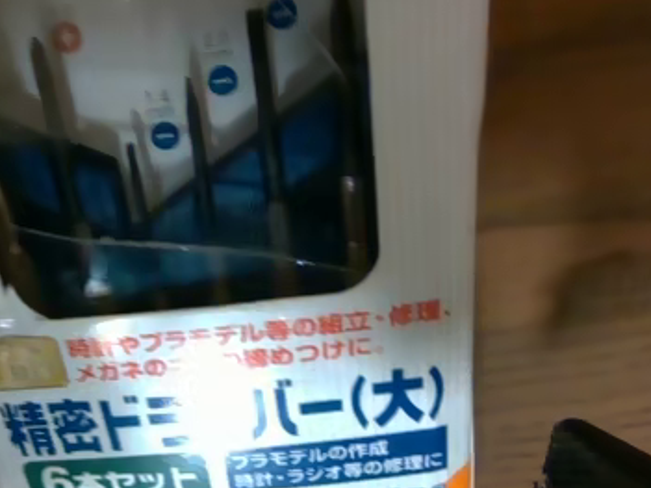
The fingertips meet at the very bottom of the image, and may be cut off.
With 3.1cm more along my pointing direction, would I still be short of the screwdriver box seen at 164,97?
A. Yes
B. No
B. No

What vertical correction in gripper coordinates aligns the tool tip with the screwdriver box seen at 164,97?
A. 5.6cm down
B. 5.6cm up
B. 5.6cm up

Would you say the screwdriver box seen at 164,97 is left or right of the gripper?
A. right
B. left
B. left

